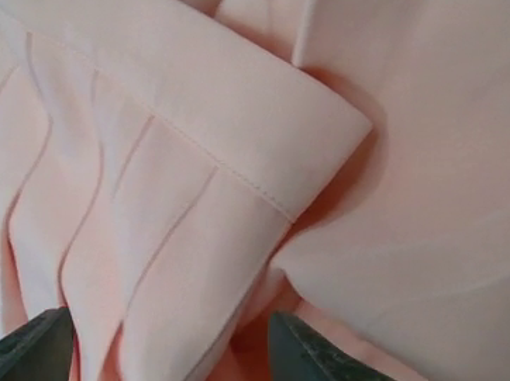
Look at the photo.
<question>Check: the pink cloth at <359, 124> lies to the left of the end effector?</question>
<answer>No.</answer>
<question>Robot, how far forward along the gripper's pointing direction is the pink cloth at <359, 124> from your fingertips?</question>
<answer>About 6 centimetres.</answer>
